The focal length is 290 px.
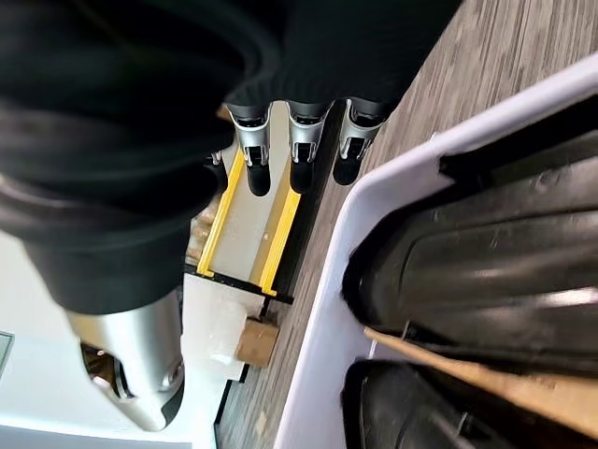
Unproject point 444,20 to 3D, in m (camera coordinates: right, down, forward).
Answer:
(0.035, -0.047, 0.064)

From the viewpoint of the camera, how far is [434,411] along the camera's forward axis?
222mm

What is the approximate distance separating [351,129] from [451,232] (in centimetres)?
13.3

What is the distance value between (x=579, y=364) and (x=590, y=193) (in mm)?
87

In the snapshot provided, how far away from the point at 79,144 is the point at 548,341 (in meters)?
0.217

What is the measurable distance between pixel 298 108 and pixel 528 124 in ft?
0.477

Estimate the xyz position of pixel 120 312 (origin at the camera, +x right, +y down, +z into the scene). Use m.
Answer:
(-0.041, 0.018, 0.074)

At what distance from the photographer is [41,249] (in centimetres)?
5.7

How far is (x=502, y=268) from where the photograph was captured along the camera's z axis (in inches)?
7.02

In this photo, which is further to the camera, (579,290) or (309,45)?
(579,290)

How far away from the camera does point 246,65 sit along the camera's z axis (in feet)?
0.194

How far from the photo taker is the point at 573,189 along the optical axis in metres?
0.158

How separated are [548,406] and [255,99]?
0.199 m

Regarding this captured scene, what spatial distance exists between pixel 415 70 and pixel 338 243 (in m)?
0.243

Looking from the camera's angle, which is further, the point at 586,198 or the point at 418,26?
the point at 586,198

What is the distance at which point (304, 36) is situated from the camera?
0.199 ft

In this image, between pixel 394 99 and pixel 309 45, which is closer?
pixel 309 45

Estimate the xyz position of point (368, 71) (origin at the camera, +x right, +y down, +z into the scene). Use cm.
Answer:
(2.1, -4.2, 7.5)

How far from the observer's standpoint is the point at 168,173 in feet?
0.197

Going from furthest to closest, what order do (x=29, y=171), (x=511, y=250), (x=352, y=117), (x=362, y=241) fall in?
1. (x=362, y=241)
2. (x=511, y=250)
3. (x=352, y=117)
4. (x=29, y=171)

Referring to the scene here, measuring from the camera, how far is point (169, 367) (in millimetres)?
98

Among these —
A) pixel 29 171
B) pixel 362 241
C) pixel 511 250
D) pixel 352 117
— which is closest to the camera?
pixel 29 171

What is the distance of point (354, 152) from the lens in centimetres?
15.2
